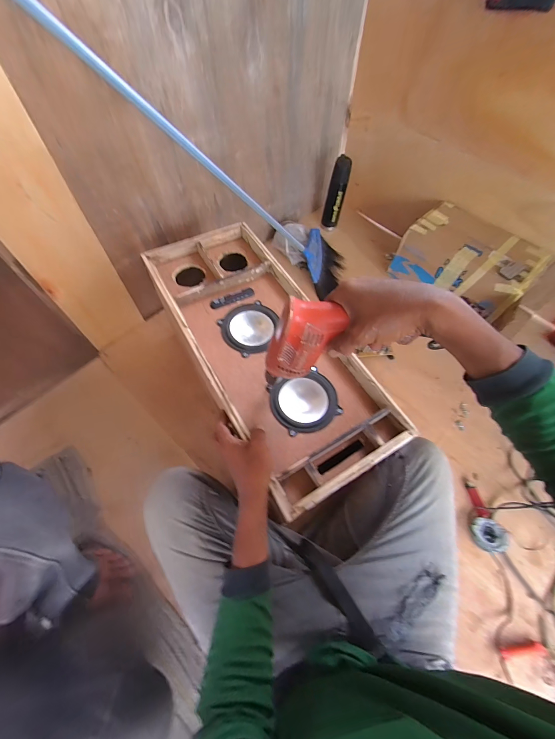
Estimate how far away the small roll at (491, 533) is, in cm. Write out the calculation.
Edges: (471, 535), (508, 535)
Real size ≈ 8.5 cm
Size in pixels = 508 - 471 = 37 px
Focal length ≈ 300 px
Depth = focal length · real size / size in pixels = 300 · 8.5 / 37 = 68.9 cm
